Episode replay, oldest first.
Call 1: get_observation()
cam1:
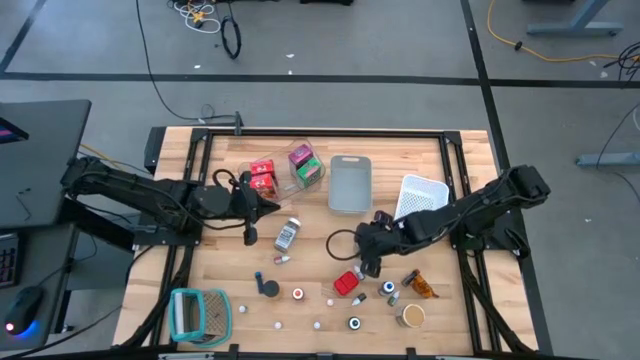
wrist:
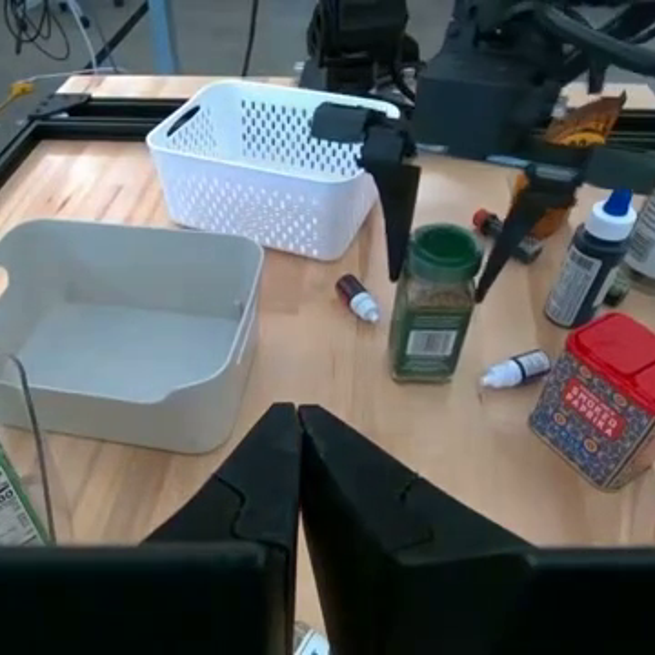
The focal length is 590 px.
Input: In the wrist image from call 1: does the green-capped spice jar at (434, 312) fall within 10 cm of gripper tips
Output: No.
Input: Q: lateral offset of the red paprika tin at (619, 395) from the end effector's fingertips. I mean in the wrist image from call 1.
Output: Right by 18.8 cm.
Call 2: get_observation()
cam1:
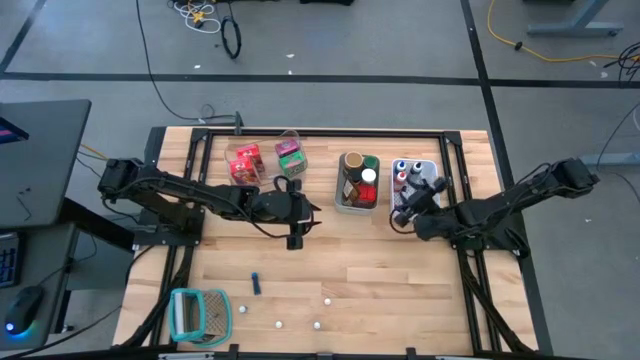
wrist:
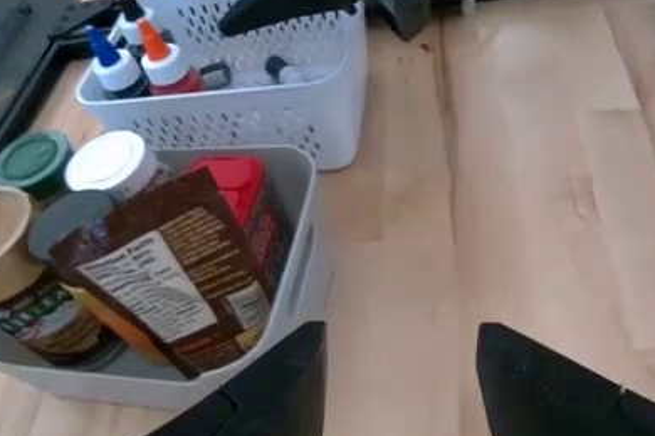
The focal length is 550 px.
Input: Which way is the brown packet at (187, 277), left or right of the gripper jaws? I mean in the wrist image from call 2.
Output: Left.
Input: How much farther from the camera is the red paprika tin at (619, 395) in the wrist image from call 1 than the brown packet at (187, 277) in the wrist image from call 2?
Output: 4.7 cm.
